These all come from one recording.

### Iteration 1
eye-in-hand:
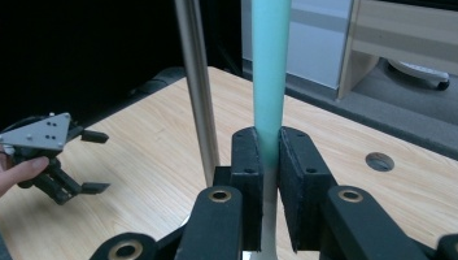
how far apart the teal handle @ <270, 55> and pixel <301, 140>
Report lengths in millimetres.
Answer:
30 mm.
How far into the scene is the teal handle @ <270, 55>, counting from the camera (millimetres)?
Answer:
83 mm.
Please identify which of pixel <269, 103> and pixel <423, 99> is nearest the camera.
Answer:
Pixel <269, 103>.
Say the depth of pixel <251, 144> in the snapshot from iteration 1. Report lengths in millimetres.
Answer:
92 mm.
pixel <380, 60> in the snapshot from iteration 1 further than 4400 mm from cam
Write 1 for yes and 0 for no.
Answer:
0

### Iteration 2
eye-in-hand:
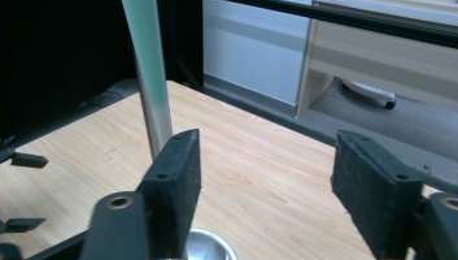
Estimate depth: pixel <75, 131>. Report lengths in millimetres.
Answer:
611 mm.
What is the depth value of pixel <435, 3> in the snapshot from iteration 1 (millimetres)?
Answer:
856 mm.
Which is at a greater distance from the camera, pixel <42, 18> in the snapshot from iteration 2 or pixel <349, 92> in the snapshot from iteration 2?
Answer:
Pixel <349, 92> in the snapshot from iteration 2.
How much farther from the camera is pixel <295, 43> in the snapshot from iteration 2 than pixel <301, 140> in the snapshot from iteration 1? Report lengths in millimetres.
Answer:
1407 mm.
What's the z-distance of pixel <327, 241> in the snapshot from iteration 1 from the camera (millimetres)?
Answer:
73 mm.
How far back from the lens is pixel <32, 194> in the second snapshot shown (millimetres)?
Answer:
475 mm.
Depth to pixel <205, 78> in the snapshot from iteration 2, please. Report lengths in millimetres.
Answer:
1989 mm.
